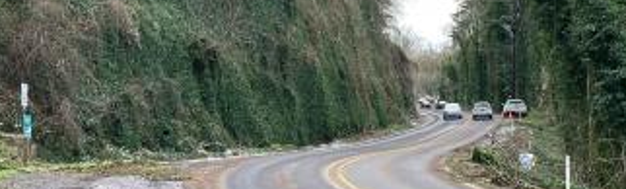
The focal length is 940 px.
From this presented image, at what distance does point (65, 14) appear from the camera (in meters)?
28.9

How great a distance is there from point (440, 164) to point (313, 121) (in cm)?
1984

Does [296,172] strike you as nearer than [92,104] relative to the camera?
Yes

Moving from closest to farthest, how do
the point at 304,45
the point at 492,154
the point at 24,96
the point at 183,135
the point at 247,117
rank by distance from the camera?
the point at 24,96 → the point at 492,154 → the point at 183,135 → the point at 247,117 → the point at 304,45

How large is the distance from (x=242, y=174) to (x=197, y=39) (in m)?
15.4

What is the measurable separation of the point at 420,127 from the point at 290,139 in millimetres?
21304

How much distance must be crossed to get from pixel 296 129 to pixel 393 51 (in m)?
33.1

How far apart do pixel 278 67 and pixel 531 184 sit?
24.1 m

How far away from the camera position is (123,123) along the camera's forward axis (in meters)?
29.5

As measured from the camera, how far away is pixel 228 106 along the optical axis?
123 ft

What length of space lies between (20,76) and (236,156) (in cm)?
739

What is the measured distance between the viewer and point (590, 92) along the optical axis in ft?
95.6

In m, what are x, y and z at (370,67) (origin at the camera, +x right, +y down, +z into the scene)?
(3.72, -1.76, 61.27)

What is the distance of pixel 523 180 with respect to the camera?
69.7ft

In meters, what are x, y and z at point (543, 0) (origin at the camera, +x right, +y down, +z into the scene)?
(7.40, -3.00, 30.32)

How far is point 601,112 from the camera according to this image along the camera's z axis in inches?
1115

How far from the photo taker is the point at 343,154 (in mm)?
32052

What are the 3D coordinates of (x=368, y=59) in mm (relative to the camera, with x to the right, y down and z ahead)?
(3608, -2277, 61498)

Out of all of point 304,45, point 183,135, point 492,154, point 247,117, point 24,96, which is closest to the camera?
point 24,96

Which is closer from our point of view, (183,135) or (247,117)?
(183,135)

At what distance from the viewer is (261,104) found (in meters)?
40.6

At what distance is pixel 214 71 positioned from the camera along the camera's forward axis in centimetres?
3715

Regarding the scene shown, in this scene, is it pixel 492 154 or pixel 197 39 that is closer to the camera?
pixel 492 154
